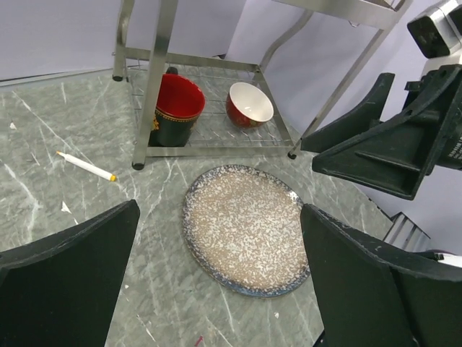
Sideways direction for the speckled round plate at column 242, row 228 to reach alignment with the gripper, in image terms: left.
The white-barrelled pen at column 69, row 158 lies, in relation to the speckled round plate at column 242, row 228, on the left side of it in the image.
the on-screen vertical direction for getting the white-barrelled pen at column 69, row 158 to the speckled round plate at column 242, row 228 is down
